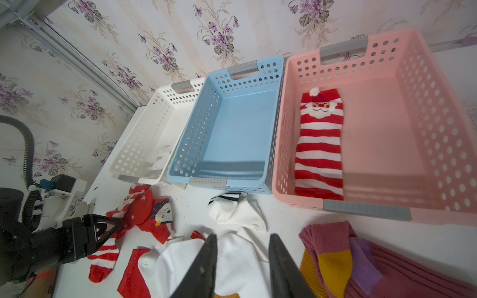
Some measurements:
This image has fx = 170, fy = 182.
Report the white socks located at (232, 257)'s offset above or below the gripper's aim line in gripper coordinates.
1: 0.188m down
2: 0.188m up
1
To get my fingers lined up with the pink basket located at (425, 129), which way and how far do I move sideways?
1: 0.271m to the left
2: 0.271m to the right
2
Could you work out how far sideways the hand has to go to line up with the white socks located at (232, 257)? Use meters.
0.014m to the left
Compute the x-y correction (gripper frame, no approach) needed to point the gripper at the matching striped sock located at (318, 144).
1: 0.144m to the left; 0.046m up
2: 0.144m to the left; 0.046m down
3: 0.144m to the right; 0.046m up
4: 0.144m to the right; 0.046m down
4
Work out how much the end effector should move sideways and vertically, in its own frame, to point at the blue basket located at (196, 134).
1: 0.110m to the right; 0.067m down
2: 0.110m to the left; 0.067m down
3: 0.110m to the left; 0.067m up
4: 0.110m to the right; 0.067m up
2
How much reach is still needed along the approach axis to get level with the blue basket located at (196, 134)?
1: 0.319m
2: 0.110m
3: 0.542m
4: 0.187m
1
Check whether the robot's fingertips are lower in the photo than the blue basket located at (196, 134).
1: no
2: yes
2
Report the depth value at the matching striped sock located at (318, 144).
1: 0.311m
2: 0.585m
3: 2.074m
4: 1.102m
1
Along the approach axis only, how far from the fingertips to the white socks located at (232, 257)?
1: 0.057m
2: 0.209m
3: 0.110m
3
